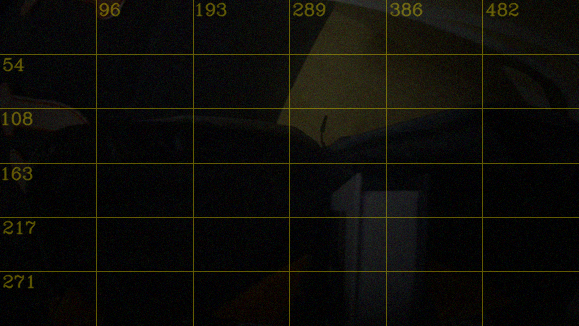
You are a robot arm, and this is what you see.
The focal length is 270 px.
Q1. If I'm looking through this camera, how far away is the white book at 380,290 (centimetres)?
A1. approximately 8 cm

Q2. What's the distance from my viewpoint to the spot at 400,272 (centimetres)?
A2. approximately 8 cm

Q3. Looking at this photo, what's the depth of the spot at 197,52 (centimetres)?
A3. approximately 41 cm

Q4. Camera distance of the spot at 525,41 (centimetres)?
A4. approximately 14 cm

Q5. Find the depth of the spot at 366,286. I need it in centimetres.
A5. approximately 8 cm

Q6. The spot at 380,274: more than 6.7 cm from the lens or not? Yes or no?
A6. yes

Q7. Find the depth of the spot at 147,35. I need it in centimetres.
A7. approximately 35 cm

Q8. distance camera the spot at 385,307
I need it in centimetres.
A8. approximately 8 cm

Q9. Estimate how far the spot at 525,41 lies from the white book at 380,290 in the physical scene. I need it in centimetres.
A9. approximately 27 cm

